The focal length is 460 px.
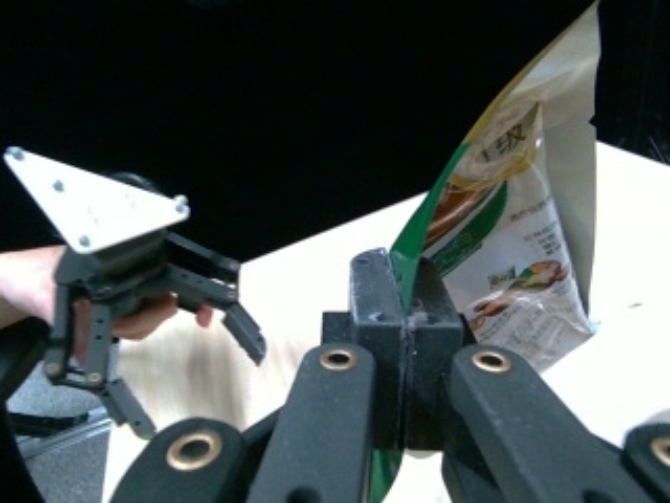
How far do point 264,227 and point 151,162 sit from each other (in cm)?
28.0

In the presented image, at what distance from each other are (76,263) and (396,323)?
0.264 metres

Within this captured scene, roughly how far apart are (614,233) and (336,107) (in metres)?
0.688

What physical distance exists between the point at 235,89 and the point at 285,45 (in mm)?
132

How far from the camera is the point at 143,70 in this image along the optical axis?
0.866 metres

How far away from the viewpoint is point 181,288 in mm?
303

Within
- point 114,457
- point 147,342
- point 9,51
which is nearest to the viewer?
point 114,457

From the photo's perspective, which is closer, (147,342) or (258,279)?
(147,342)

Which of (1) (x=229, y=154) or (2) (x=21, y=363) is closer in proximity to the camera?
(2) (x=21, y=363)

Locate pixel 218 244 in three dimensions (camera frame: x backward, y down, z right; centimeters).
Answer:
(-106.7, -1.7, -27.0)

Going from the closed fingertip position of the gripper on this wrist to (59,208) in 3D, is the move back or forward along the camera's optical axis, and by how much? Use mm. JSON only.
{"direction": "forward", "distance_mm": 127}

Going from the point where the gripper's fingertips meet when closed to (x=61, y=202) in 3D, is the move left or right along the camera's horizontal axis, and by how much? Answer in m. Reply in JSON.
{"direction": "left", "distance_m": 0.154}

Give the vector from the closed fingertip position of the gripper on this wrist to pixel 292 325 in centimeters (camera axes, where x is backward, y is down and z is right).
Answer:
(-30.1, 6.1, -4.9)

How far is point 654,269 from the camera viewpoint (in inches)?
14.41

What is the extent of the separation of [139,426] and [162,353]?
186mm

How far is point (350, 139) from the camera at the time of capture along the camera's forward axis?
1.020 m

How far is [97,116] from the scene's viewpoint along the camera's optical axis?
2.921 ft

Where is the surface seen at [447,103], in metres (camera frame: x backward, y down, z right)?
(-1.043, -0.341, 0.258)

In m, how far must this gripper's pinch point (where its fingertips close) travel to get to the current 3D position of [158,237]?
0.219

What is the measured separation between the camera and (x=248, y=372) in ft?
1.250

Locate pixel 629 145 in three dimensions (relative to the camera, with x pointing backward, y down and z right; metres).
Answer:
(-1.276, -0.302, 0.840)

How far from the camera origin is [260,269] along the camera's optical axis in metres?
0.502

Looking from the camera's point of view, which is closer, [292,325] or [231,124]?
[292,325]

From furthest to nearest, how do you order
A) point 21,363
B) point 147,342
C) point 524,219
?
point 147,342 → point 21,363 → point 524,219

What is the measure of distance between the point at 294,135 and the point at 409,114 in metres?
0.267

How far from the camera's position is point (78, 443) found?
117.9 cm

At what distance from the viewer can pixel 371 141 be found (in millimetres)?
1036
